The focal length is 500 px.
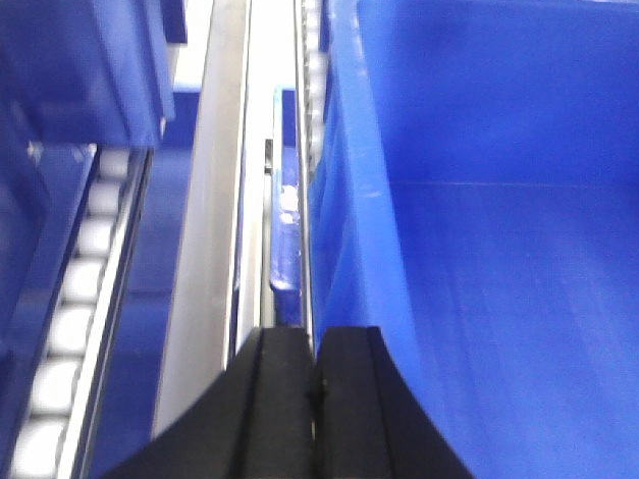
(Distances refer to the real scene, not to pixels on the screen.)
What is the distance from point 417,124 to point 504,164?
0.300 feet

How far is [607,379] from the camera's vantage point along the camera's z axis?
33.9 centimetres

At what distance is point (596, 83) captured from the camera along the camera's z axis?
342 millimetres

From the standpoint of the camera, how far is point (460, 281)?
1.210 feet

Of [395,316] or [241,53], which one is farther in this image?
[241,53]

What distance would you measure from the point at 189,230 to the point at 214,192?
3.9cm

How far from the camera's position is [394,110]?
34.7 cm

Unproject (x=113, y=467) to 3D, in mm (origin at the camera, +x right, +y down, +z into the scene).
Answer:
(-27, 29, 67)

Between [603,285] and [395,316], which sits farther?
[603,285]

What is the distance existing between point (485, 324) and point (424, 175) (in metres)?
0.13

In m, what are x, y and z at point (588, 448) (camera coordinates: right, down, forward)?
(0.158, 0.123, 0.309)

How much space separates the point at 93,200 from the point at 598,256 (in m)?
0.40

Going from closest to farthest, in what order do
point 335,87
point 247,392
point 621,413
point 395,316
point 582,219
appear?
point 247,392 → point 395,316 → point 335,87 → point 621,413 → point 582,219

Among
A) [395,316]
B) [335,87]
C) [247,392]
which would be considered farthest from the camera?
[335,87]

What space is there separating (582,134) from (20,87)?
409 millimetres

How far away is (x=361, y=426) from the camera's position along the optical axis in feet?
0.27

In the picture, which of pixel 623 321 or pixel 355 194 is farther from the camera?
pixel 623 321

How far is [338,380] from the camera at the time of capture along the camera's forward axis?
9.4cm

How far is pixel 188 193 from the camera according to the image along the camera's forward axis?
1.229 ft

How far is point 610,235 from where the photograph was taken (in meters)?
0.40

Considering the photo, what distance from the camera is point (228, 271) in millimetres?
342

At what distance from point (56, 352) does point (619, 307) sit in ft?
1.27

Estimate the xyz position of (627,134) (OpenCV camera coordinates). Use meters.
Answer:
(0.231, -0.080, 0.386)
